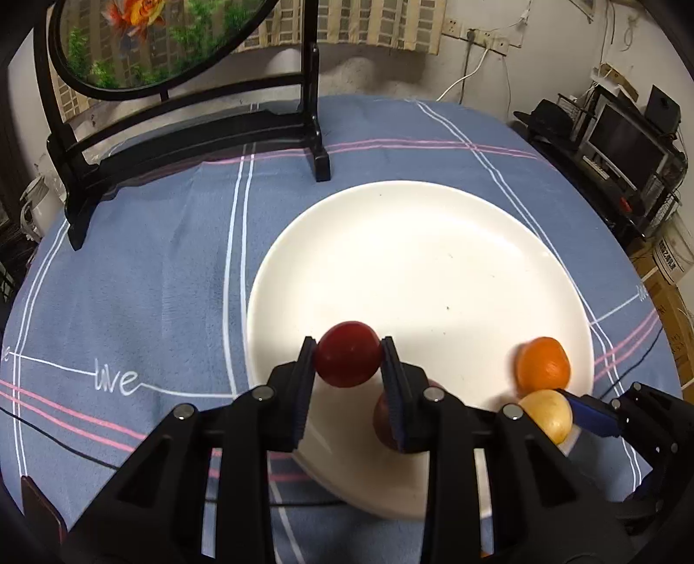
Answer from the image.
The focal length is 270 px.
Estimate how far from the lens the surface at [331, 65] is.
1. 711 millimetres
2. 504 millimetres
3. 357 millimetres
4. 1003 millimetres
1. 711 millimetres
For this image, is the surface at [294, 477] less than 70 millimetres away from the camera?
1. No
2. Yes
1. No
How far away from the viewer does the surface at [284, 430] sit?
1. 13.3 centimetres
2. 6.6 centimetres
2. 6.6 centimetres
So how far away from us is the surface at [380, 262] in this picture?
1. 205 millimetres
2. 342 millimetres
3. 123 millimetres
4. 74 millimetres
1. 205 millimetres
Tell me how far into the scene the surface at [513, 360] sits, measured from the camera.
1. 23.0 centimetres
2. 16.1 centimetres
2. 16.1 centimetres
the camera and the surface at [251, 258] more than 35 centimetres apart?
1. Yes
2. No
2. No
